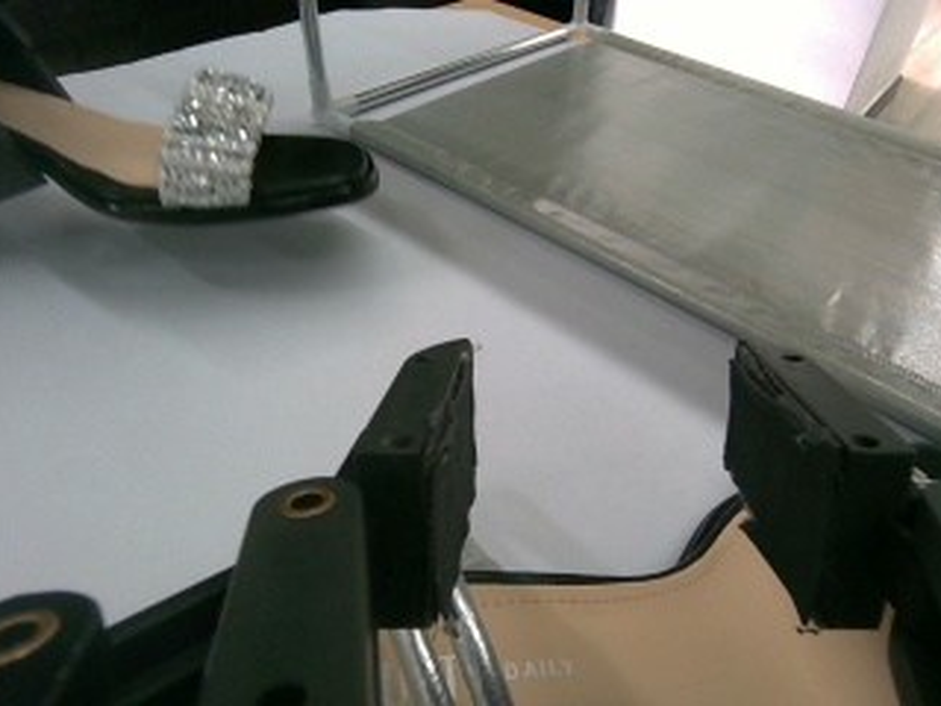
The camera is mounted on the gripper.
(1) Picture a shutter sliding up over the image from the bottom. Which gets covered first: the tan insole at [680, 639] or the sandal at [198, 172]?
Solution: The tan insole
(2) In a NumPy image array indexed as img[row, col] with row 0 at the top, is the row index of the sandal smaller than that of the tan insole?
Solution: Yes
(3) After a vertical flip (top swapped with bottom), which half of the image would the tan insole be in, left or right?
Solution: Right
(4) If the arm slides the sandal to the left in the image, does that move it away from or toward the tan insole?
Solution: Away from
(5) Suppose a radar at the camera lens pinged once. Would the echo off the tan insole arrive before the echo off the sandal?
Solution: Yes
